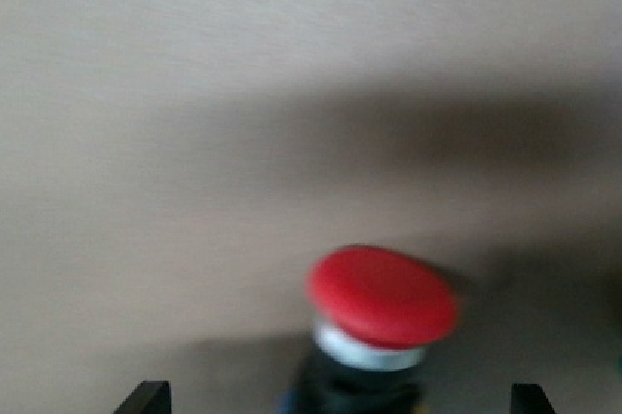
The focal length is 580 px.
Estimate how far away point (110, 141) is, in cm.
16.3
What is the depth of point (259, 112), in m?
0.161
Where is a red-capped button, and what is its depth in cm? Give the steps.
Position in the image: (379, 294)
Edges: (316, 264), (450, 331)
Size in the image = √((450 - 316)² + (331 - 264)²) = 150 px
True size ≈ 4.0 cm
Distance = focal length · true size / size in the image = 580 · 4.0 / 150 = 15.5 cm
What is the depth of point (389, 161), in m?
0.164
